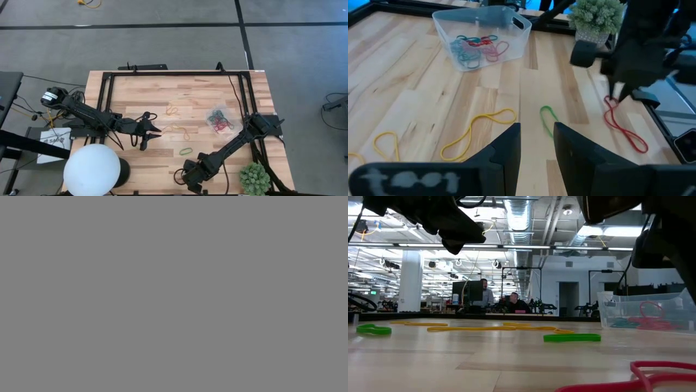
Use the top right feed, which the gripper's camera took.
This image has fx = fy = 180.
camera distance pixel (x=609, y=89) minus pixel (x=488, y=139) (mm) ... 51
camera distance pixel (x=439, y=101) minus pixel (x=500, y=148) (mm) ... 247
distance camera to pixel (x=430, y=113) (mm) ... 297
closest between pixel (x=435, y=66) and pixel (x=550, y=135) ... pixel (x=550, y=135)
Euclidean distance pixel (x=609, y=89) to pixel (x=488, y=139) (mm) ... 237
